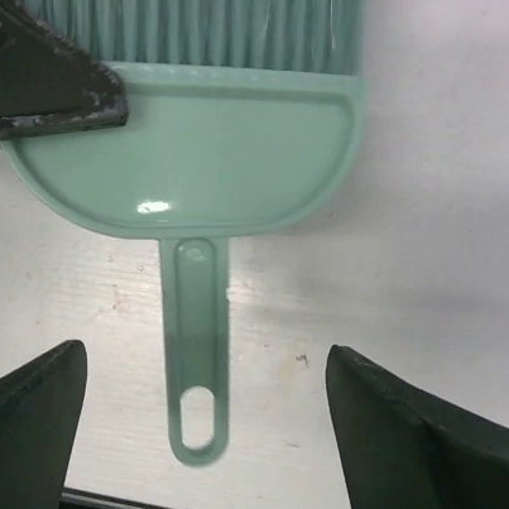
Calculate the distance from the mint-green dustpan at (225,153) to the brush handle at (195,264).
Estimated: 35 mm.
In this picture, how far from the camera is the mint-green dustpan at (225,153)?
Its depth is about 148 mm.
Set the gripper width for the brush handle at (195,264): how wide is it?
I'd estimate 21 mm.
